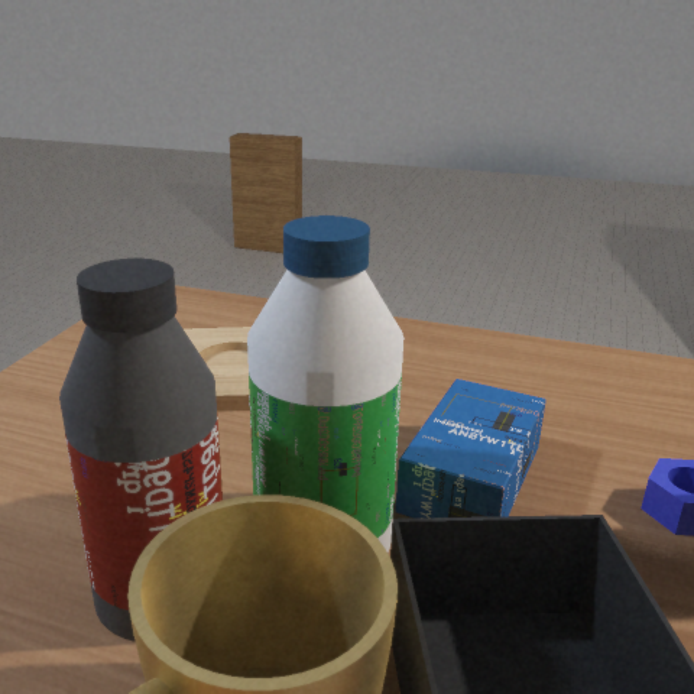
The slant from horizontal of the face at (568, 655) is 0°.
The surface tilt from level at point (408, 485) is 90°.
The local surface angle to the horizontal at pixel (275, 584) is 84°.
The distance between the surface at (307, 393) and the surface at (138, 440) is 0.06 m.
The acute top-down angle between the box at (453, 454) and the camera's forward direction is 24°.
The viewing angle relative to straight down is 64°.
